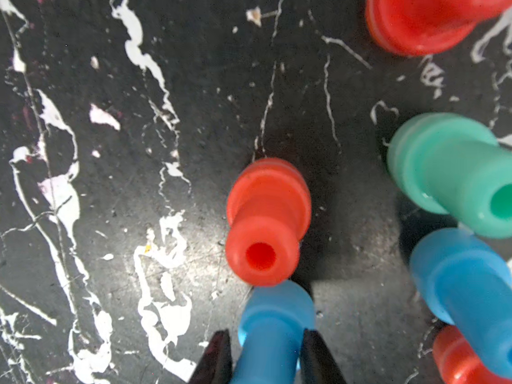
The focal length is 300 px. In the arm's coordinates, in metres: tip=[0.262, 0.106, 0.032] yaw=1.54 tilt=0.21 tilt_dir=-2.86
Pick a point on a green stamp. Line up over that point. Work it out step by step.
Green stamp: at (467, 176)
Going straight down, the gripper lands at: (270, 346)
Error right in the picture ≈ 0.043 m
Error up in the picture ≈ 0.056 m
Picture right, in the arm's axes = (cos(yaw), sin(yaw)) = (cos(1.54), sin(1.54)) = (0.031, 1.000)
Picture up, in the arm's axes = (-sin(yaw), cos(yaw)) = (-1.000, 0.031)
Move = error right × picture right + error up × picture up = 0.043 × (0.031, 1.000) + 0.056 × (-1.000, 0.031) = (-0.055, 0.045) m
New position = tip + move = (0.262, 0.106) + (-0.055, 0.045) = (0.207, 0.151) m
Distance to move = √((-0.055)² + 0.045²) = 0.071 m
Lined up before moving (within 0.02 m)? 0.071 ≥ 0.02, so no
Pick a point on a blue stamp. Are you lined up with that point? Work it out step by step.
Blue stamp: at (260, 373)
Going straight down, the gripper lands at: (270, 346)
Error right in the picture ≈ -0.001 m
Error up in the picture ≈ 0.008 m (measured parallel to the ground, though from here the point appears below the landing spot)
Picture right, in the arm's axes = (cos(yaw), sin(yaw)) = (cos(1.54), sin(1.54)) = (0.031, 1.000)
Picture up, in the arm's axes = (-sin(yaw), cos(yaw)) = (-1.000, 0.031)
Move = error right × picture right + error up × picture up = -0.001 × (0.031, 1.000) + 0.008 × (-1.000, 0.031) = (-0.008, -0.001) m
New position = tip + move = (0.262, 0.106) + (-0.008, -0.001) = (0.254, 0.105) m
Distance to move = √((-0.008)² + (-0.001)²) = 0.008 m
Lined up (within 0.02 m)? 0.008 < 0.02, so yes
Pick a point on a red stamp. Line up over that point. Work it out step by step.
Red stamp: at (265, 222)
Going straight down, the gripper lands at: (270, 346)
Error right in the picture ≈ 0.000 m
Error up in the picture ≈ 0.045 m
Picture right, in the arm's axes = (cos(yaw), sin(yaw)) = (cos(1.54), sin(1.54)) = (0.031, 1.000)
Picture up, in the arm's axes = (-sin(yaw), cos(yaw)) = (-1.000, 0.031)
Move = error right × picture right + error up × picture up = 0.000 × (0.031, 1.000) + 0.045 × (-1.000, 0.031) = (-0.045, 0.001) m
New position = tip + move = (0.262, 0.106) + (-0.045, 0.001) = (0.217, 0.107) m
Distance to move = √((-0.045)² + 0.001²) = 0.045 m
Lined up before moving (within 0.02 m)? 0.045 ≥ 0.02, so no
